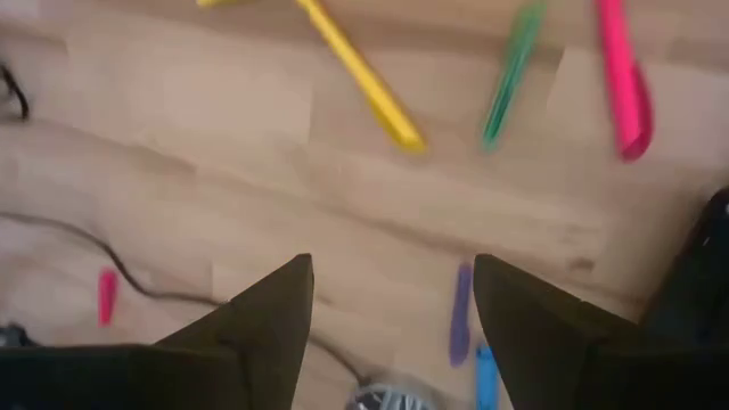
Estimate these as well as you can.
pixel (328,37) depth estimate:
246 mm.
pixel (260,347) depth estimate:
61 mm.
pixel (197,201) depth estimate:
341 mm.
pixel (677,68) depth estimate:
196 mm.
